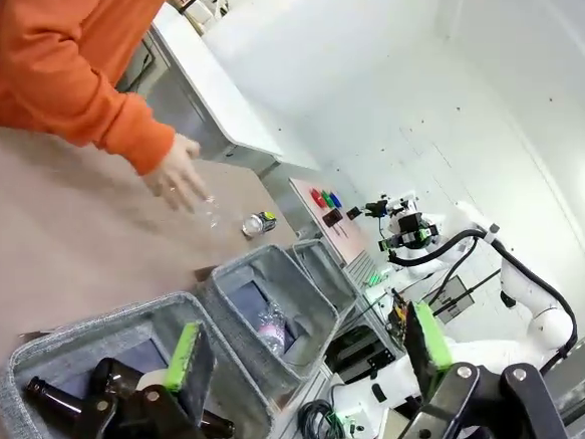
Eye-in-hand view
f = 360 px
Of the spot at pixel [545, 114] and the spot at pixel [323, 226], which one is farther from the camera? Return JSON.
Answer:
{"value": "spot at pixel [545, 114]"}
Which is the far one, the spot at pixel [199, 346] or the spot at pixel [342, 346]? Return JSON.
Answer:
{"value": "spot at pixel [342, 346]"}
Depth comparison between the spot at pixel [481, 31] and the spot at pixel [562, 19]: which is farther? Return JSON.
Answer:
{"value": "spot at pixel [481, 31]"}
Give me the range from the camera to the spot at pixel [398, 177]. In cm, please. Return JSON.
Answer:
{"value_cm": 355}
